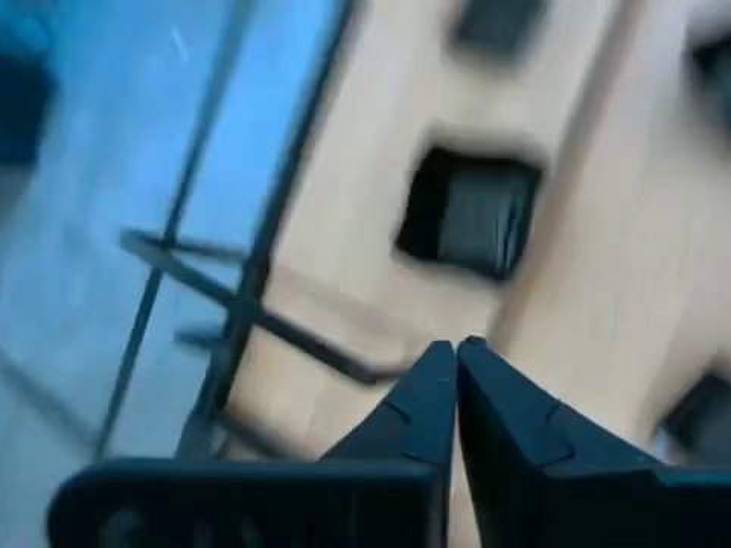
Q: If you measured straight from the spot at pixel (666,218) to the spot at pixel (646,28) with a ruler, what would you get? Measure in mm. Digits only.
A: 156
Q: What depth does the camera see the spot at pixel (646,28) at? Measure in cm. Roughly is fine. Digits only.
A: 35
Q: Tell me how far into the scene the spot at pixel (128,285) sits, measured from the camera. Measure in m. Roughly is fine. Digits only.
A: 1.69
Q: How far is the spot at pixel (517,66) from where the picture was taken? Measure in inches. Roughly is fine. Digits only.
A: 14
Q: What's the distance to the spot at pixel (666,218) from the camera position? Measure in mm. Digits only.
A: 305
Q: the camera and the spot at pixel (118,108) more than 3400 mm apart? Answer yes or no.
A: No
